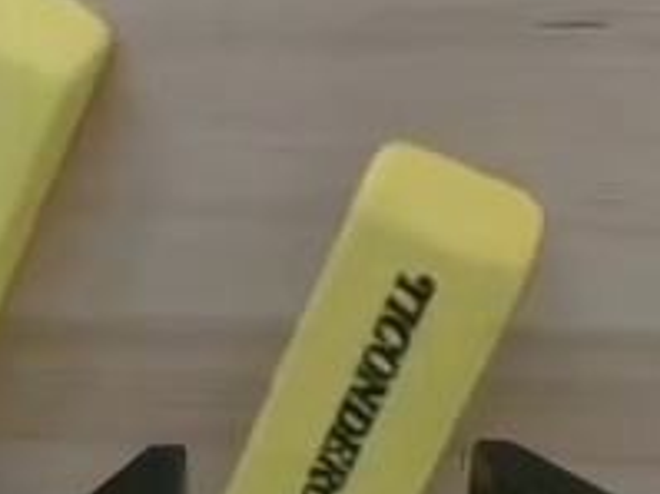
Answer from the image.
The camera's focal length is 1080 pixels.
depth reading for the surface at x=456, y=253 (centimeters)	12.4
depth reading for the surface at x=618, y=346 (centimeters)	13.5
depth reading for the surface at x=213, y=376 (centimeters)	14.0
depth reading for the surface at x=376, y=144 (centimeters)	13.3
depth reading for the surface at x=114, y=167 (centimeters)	13.6
